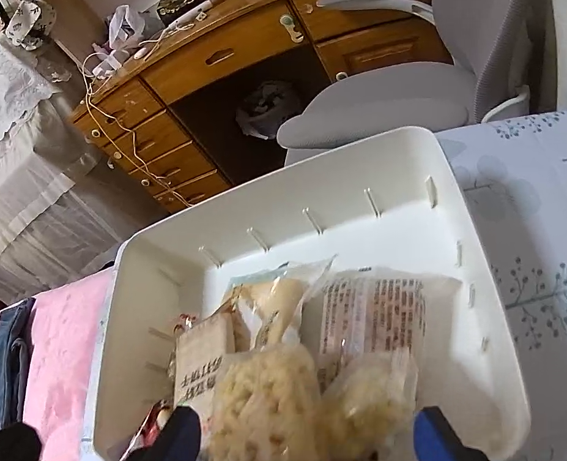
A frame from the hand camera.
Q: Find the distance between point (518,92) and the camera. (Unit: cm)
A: Roughly 44.2 cm.
